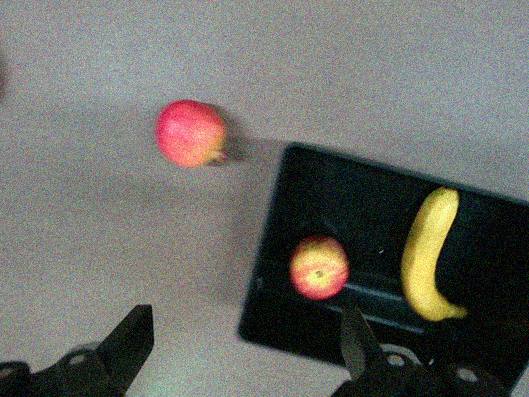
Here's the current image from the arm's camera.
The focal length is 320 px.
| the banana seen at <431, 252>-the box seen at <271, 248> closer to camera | The banana. |
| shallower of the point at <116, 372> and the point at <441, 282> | The point at <116, 372>. |
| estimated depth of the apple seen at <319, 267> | 37.8 centimeters. |
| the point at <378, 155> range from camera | 39.9 centimeters. |
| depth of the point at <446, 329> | 45.4 centimeters. |
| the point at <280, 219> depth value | 43.7 centimeters. |
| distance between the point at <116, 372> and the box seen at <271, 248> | 34.2 centimeters. |
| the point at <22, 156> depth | 45.2 centimeters. |
